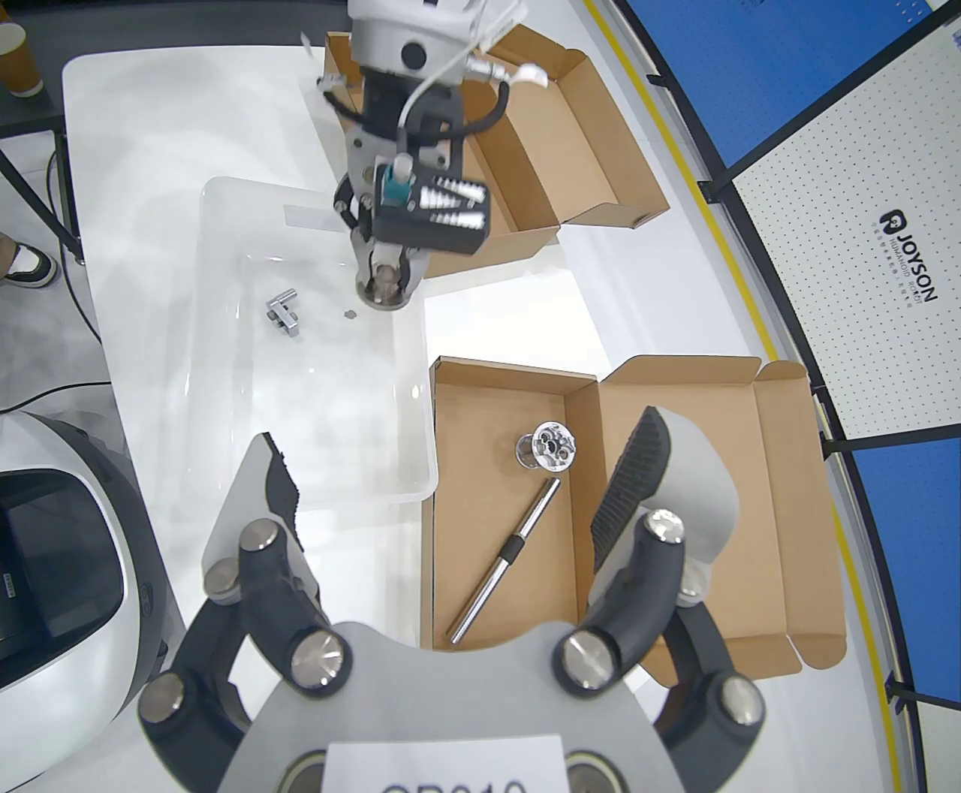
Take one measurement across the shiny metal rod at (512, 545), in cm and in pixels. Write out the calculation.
Real size ≈ 21.3 cm
Endpoints: (450, 640), (557, 478)
Size in the image = sqrt((557 - 450)^2 + (640 - 478)^2) = 194 px
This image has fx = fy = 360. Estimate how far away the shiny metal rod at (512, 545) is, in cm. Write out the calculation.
Distance = focal length * real size / size in the image = 360 * 21.3 / 194 = 39.5 cm
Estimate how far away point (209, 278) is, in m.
0.357
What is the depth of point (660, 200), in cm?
56.9
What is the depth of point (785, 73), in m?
1.354
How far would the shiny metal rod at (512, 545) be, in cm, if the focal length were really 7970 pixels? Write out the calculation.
Distance = focal length * real size / size in the image = 7970 * 21.3 / 194 = 875.1 cm
